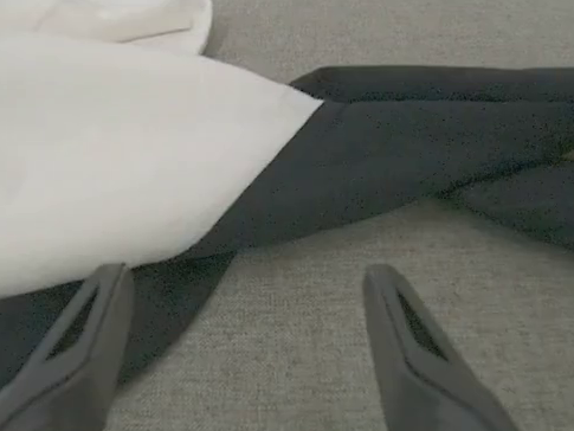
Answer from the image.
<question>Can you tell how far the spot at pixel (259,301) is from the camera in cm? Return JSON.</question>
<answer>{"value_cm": 17.3}</answer>
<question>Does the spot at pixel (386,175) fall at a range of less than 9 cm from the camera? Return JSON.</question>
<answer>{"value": false}</answer>
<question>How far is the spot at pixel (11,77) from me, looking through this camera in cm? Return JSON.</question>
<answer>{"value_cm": 20.6}</answer>
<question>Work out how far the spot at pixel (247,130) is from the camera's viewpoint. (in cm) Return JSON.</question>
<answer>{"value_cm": 18.2}</answer>
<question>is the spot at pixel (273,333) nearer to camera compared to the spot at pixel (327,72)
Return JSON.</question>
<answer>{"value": true}</answer>
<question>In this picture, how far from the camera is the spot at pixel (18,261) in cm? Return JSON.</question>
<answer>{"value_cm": 15.3}</answer>
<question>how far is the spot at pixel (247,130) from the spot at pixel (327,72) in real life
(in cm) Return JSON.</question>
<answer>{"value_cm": 5.4}</answer>
